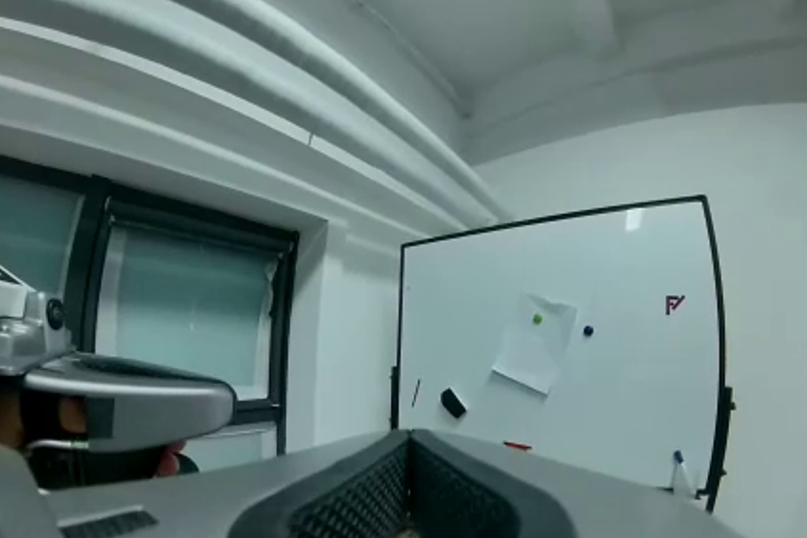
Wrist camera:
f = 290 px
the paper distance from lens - 0.935 m.
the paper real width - 0.207 m.
